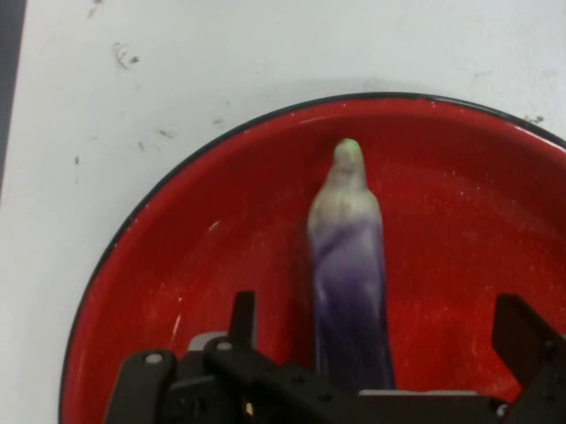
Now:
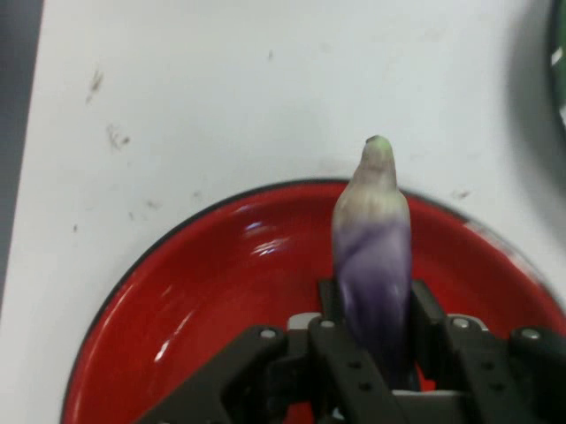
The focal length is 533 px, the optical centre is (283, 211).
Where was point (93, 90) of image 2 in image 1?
[95, 4]
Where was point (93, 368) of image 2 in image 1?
[98, 318]
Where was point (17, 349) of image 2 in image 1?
[9, 300]
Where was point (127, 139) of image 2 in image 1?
[136, 59]
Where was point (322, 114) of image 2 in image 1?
[367, 25]
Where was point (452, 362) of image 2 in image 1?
on the gripper
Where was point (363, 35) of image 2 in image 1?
out of view
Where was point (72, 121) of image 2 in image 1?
[72, 38]
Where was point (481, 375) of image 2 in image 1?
on the gripper
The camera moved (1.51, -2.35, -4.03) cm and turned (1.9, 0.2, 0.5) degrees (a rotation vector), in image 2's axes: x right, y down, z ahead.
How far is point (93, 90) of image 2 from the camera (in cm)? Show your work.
In image 1: (95, 4)
Lens distortion: small
Without the rotation = (95, 4) rotated by (-1.9, -0.2, -0.5) degrees = (93, 25)
Shift in y = 25 − 90 = -65 px
Pixels from centre = 25 − 211 = -186 px
Depth = (focal length × move down − pixels from centre × move ahead) / shift = (533 × (-2.35) − (-186) × (-4.03)) / (-65) = (-1252.55 − 749.58) / (-65) = -2002.13 / (-65) = 30.8 cm
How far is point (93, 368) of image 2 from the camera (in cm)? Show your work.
In image 1: (98, 318)
Lens distortion: small
Without the rotation = (98, 318) rotated by (-1.9, -0.2, -0.5) degrees = (96, 338)
Shift in y = 338 − 368 = -30 px
Pixels from centre = 338 − 211 = 127 px
Depth = (focal length × move down − pixels from centre × move ahead) / shift = (533 × (-2.35) − 127 × (-4.03)) / (-30) = (-1252.55 − (-511.81)) / (-30) = -740.74 / (-30) = 24.7 cm
